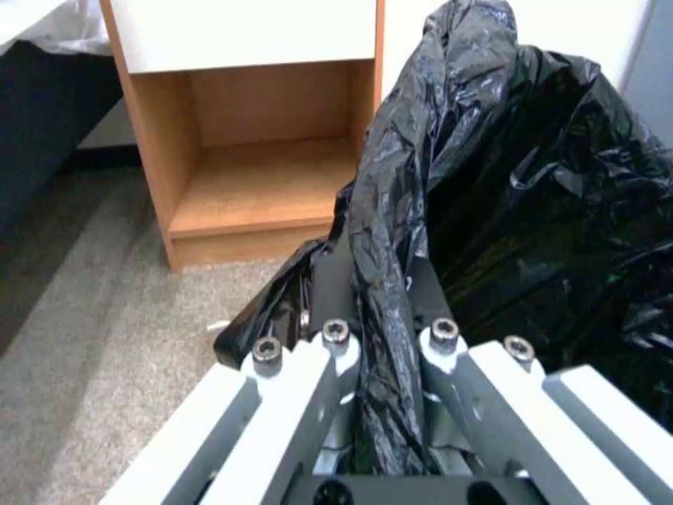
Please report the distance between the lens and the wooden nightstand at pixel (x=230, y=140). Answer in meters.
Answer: 0.871
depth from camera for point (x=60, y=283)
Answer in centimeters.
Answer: 63.3
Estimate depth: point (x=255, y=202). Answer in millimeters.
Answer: 682
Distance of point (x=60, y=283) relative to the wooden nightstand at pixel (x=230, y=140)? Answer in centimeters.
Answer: 43.1
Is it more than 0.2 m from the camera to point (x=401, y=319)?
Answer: No.
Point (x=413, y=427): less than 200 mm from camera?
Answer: Yes.
